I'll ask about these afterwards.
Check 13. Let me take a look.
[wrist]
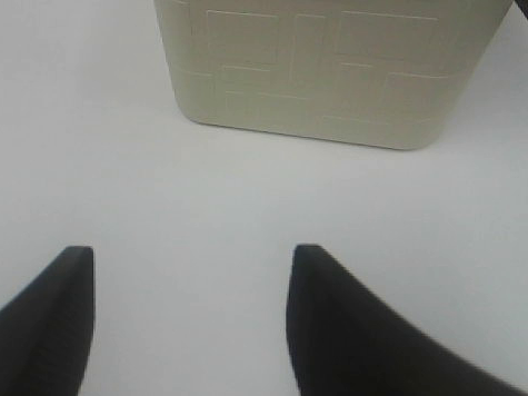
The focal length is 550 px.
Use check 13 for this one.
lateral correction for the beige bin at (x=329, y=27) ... right
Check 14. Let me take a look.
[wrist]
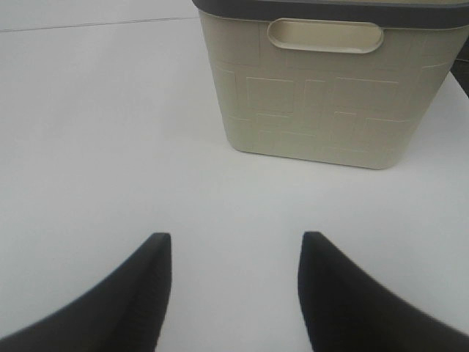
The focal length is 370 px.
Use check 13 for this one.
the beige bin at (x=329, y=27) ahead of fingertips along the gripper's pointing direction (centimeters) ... 25.2
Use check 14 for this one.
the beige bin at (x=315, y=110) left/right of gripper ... right
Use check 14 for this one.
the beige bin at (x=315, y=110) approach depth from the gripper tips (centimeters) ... 27.3
